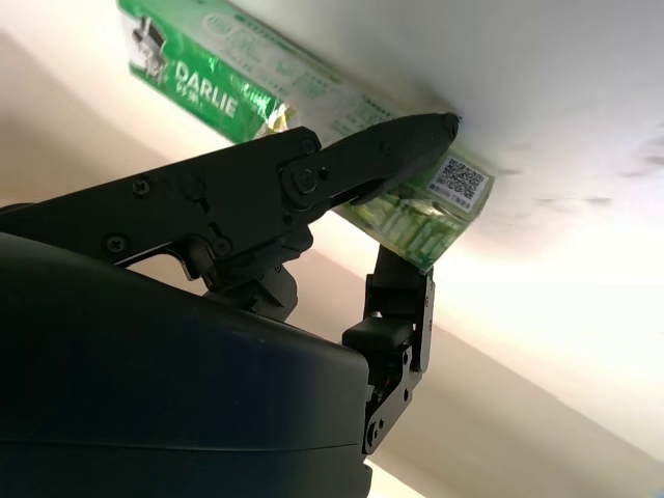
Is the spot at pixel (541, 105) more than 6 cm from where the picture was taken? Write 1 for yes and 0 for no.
1
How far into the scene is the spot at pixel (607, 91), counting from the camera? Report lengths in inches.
3.9
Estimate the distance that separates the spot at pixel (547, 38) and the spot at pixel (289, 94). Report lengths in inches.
2.9
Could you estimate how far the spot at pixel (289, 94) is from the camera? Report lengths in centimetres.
13.1
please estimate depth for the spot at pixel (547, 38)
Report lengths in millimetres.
96
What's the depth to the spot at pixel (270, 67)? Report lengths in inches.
5.2
